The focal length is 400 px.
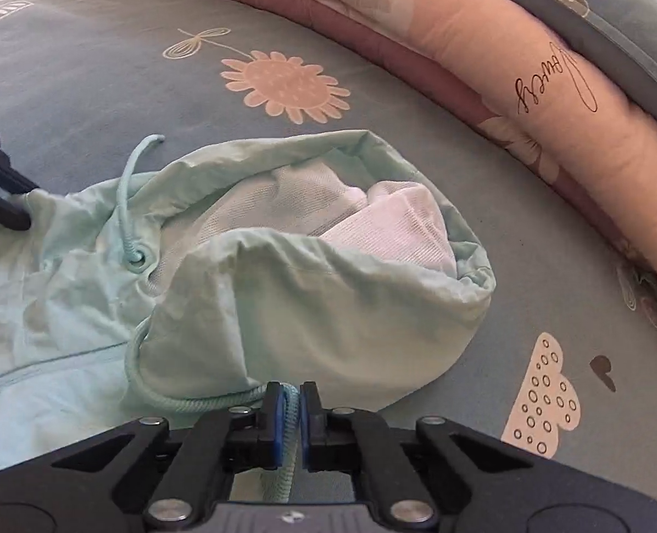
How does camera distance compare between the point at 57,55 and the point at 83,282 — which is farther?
the point at 57,55

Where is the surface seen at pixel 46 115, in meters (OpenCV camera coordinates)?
(-0.247, -0.142, 0.287)

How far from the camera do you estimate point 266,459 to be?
0.087 m

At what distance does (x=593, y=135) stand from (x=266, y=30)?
436mm

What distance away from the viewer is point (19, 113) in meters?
0.280

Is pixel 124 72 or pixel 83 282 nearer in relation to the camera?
pixel 83 282

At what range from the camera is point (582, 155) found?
39.8 centimetres

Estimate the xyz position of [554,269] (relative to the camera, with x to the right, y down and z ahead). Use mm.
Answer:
(231, -1, 376)

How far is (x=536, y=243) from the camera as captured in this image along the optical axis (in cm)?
39.1

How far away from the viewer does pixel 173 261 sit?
21.4 centimetres

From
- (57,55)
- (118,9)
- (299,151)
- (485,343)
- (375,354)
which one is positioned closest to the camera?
(375,354)

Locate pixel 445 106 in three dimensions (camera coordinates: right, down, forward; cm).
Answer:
(15.8, -21.3, 50.3)

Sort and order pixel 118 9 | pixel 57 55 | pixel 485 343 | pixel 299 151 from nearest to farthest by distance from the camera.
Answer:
pixel 299 151 → pixel 485 343 → pixel 57 55 → pixel 118 9

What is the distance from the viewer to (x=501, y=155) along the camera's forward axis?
48.7 cm

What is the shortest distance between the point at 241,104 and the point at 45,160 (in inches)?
7.40

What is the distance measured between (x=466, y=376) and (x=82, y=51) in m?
0.503

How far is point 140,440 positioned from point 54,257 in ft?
0.589

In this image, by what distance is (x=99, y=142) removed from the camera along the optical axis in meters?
0.285

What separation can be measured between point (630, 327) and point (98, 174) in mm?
547

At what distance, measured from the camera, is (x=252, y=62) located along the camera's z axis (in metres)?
0.426

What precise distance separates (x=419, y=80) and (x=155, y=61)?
0.329 m

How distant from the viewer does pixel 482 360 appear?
27.5 cm

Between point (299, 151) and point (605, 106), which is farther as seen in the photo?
point (605, 106)
